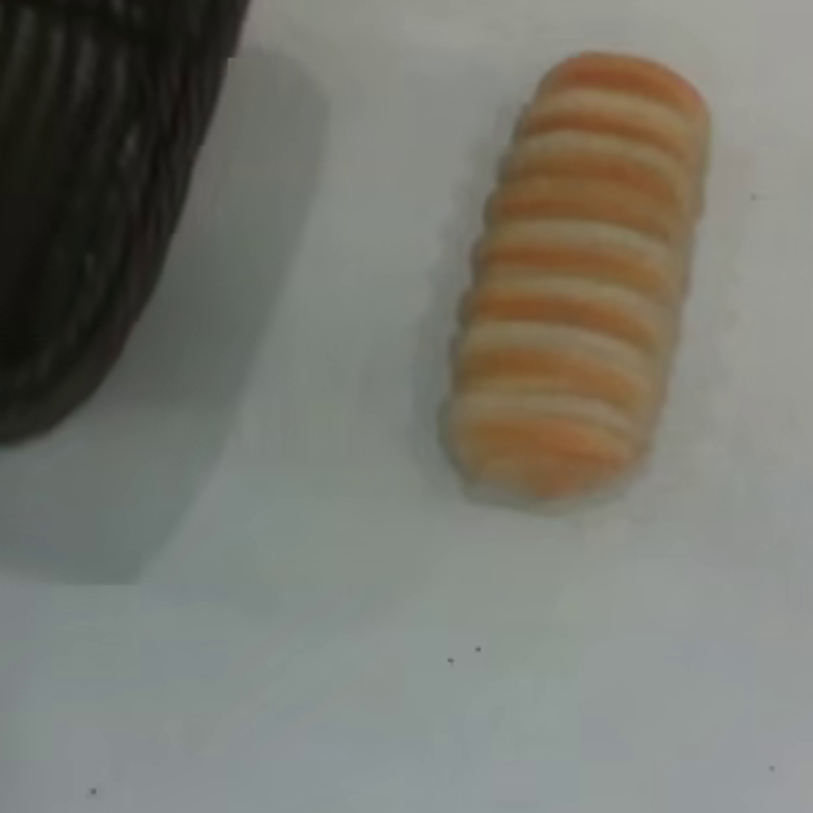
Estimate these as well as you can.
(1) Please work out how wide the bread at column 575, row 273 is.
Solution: roughly 2.5 inches
